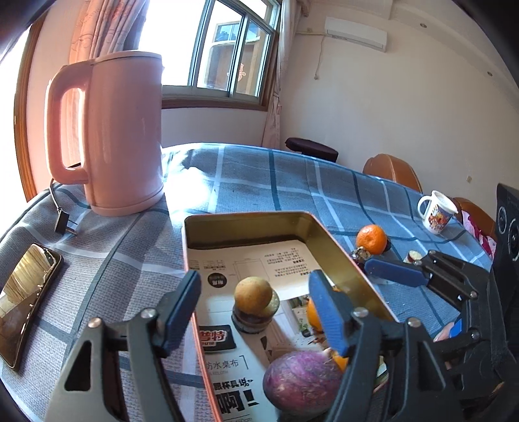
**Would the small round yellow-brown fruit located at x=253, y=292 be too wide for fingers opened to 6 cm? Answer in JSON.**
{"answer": false}

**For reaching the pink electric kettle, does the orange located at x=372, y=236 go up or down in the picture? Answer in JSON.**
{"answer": "up"}

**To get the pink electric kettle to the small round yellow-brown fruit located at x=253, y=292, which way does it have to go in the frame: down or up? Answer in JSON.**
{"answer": "down"}

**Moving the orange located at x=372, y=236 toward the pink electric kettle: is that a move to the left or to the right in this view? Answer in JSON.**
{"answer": "left"}

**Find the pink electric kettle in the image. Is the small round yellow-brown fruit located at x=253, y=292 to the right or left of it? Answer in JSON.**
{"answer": "right"}

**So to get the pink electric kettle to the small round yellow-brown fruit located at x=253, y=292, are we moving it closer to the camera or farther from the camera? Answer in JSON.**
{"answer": "closer"}

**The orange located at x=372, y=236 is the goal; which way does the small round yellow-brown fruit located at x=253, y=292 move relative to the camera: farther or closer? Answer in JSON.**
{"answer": "farther"}

